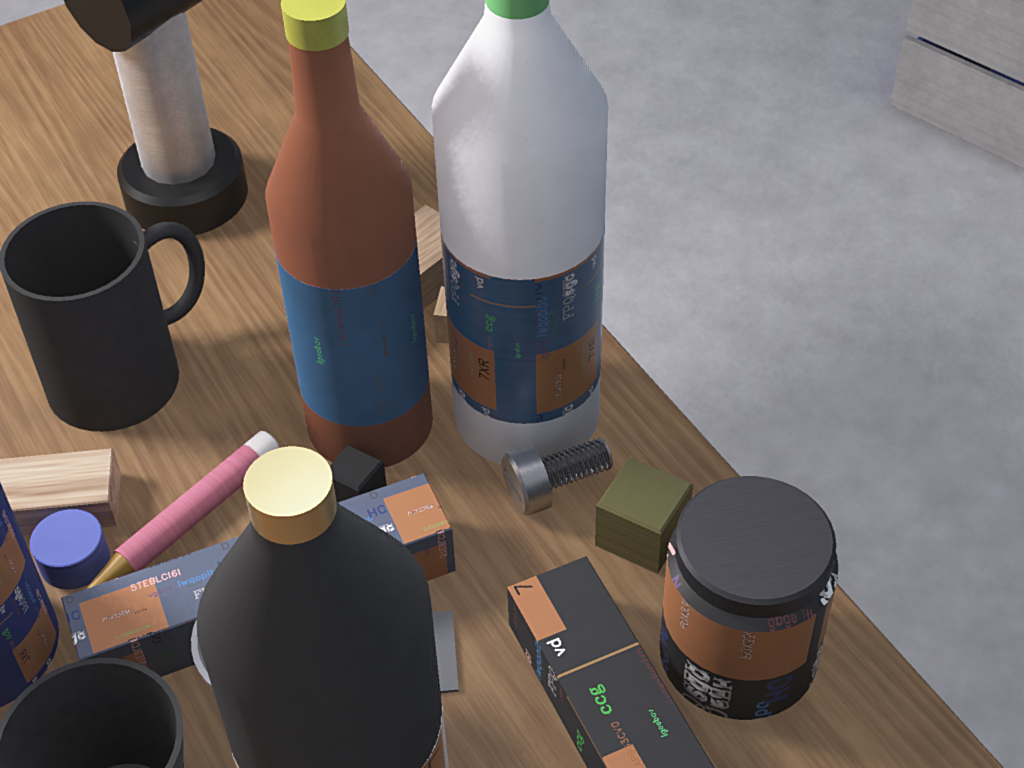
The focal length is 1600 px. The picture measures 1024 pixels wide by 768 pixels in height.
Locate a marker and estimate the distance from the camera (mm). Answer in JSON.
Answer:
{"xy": [185, 511], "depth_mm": 905}

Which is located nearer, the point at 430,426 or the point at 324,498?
the point at 324,498

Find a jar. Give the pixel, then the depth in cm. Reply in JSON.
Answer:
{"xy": [747, 597], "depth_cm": 75.0}

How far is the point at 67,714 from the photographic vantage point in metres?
0.780

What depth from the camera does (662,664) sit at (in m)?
0.844

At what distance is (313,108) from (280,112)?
1.334ft

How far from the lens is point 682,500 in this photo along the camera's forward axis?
0.876 m

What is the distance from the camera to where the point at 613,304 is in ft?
6.991

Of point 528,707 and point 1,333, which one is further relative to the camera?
point 1,333

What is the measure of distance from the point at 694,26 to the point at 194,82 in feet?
5.360

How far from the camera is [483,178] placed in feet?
2.560

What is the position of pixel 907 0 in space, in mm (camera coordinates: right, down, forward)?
(634, -615, 2570)

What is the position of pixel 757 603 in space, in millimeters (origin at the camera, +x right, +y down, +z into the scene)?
(115, 103, 749)

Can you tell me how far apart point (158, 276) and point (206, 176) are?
0.075 meters

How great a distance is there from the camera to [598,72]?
2.463m

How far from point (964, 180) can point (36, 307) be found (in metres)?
1.677

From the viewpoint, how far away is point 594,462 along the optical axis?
913 mm

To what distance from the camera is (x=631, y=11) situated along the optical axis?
256.6cm
